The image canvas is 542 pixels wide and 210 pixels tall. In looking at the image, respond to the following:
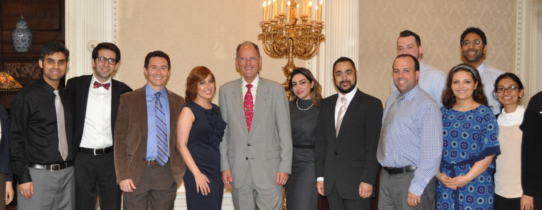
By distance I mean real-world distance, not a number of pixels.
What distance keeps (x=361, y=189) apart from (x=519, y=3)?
374cm

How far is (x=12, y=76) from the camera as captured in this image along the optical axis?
30.0ft

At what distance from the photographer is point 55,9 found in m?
9.48

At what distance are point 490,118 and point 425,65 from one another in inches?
40.1

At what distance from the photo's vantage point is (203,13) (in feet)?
17.2

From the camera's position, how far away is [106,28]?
4999 mm

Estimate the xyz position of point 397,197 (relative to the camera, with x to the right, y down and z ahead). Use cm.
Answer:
(83, 61, 342)

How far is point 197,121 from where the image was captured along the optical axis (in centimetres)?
372

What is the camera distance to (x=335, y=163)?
3.65m

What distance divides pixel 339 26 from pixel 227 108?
1.98 meters

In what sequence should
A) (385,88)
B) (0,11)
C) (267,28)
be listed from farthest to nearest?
(0,11) > (385,88) > (267,28)

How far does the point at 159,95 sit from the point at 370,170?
1607 millimetres

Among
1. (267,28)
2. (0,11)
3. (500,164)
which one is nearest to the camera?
(500,164)

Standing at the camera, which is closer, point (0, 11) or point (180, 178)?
point (180, 178)

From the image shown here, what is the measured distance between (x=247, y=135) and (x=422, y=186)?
129cm

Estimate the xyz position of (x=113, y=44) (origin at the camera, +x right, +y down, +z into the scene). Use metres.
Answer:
(-1.19, -0.46, 3.96)

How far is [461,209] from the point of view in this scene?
11.0 feet

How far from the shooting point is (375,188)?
4186 mm

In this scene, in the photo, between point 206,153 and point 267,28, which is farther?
point 267,28

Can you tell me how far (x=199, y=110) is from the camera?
3.74m

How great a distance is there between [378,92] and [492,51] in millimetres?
1479

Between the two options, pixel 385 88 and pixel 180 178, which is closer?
pixel 180 178

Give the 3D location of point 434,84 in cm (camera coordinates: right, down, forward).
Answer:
(127, -16, 404)
